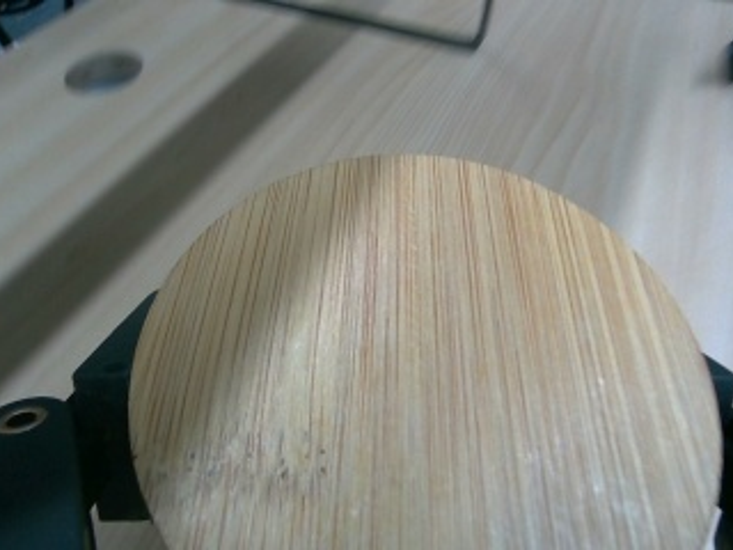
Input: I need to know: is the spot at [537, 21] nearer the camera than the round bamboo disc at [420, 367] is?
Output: no
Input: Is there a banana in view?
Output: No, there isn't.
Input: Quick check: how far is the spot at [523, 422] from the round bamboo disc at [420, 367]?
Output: around 0.6 in
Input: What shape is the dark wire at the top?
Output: It is a thin bar with a bend near its right end.
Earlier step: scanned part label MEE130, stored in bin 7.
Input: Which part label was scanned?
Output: MEE130
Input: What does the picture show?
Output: A round piece of striped, light-coloured wood sits between dark gripper parts above a pale wood-grain surface.
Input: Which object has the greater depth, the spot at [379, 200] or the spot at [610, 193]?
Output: the spot at [610, 193]
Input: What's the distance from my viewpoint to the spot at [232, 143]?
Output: around 12.6 in
